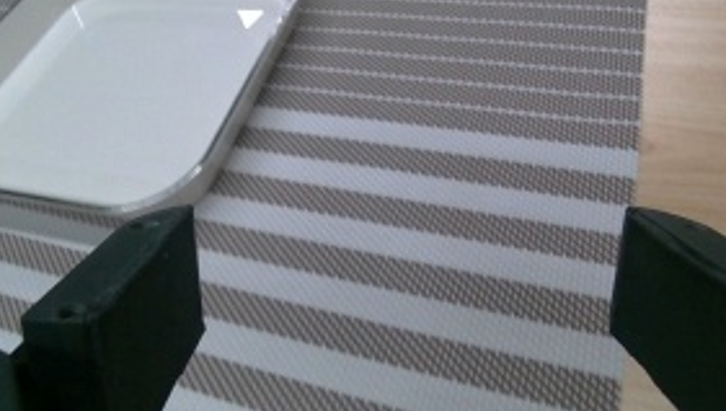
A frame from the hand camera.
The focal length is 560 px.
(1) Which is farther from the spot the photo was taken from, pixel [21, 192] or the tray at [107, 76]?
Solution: tray at [107, 76]
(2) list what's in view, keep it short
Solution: White tray, striped woven mat, light wood surface, two dark gripper fingers.
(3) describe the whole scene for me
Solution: A shallow white tray with rounded corners sits at the upper left on a woven mat with grey-brown and white stripes. The mat lies on a light wood surface that shows along the right side. Two dark gripper fingers come in from the lower left and right edges, with nothing held between them.
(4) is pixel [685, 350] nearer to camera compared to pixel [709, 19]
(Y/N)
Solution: Y
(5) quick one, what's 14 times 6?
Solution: 14 times 6 is 84.
